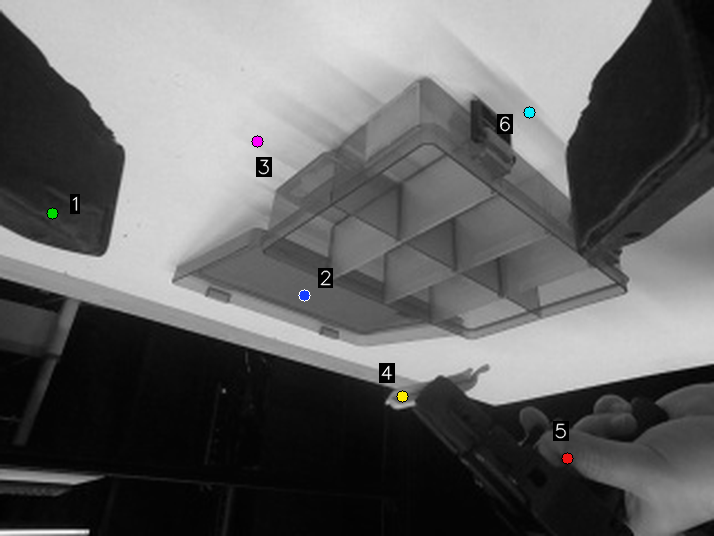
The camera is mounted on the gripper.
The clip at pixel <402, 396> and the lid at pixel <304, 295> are 15 centimeters apart.
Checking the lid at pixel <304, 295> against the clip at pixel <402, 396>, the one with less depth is the clip.
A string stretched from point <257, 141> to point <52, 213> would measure 19 centimeters.
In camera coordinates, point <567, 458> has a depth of 25 centimeters.
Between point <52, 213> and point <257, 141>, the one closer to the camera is point <52, 213>.
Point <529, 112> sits 23 centimeters from the camera.
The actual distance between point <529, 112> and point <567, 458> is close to 18 centimeters.
